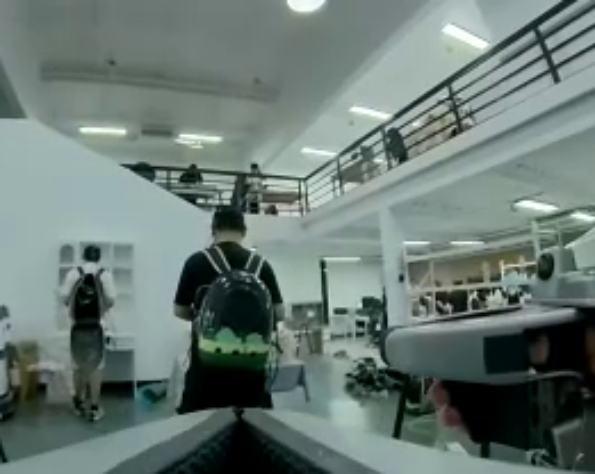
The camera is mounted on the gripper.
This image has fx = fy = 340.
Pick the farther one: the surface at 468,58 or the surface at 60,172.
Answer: The surface at 468,58.
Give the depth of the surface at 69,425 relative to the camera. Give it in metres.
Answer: 2.62 meters.
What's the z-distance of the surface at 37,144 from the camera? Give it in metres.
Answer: 4.04 meters.
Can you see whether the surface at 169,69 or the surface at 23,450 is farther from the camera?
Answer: The surface at 169,69.
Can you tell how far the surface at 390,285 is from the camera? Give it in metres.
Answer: 5.21 meters.
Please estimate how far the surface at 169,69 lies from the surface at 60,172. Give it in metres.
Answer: 4.04 meters.
